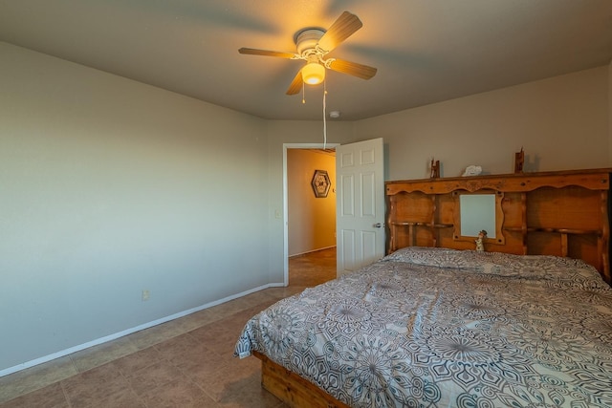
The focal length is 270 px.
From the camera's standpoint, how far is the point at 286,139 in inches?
156

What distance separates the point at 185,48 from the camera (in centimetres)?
206

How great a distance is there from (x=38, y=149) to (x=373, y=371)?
9.24 feet

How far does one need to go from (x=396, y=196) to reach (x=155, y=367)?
119 inches

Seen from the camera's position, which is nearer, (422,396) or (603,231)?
(422,396)

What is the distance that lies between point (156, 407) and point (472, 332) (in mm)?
1858

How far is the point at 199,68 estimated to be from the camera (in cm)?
237

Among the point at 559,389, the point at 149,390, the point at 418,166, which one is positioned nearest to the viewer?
the point at 559,389

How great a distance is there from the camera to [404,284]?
2.05m

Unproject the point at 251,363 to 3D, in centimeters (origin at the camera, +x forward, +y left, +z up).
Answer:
(211, 43, -124)

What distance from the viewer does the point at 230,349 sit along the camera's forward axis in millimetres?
2309

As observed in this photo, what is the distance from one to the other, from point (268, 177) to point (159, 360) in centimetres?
251

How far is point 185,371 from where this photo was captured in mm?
2012

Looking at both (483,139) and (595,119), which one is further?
(483,139)

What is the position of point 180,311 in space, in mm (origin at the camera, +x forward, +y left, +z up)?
(2984, 1384, -1189)

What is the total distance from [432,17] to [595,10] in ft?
3.19

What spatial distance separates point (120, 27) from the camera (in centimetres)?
180

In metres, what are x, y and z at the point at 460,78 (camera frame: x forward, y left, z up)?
(2.60, -1.48, 1.20)

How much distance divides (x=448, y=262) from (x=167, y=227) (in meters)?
2.84

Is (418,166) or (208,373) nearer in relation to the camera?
(208,373)

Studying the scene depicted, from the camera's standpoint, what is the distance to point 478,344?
1.17 m

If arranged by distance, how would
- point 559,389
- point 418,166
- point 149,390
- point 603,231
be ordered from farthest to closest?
point 418,166 > point 603,231 > point 149,390 > point 559,389

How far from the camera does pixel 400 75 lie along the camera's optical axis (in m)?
2.54
